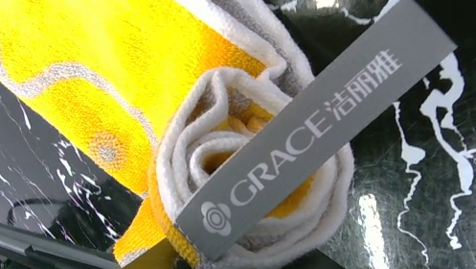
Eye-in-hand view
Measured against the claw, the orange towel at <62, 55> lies left.
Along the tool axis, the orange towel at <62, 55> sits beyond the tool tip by 49 mm.
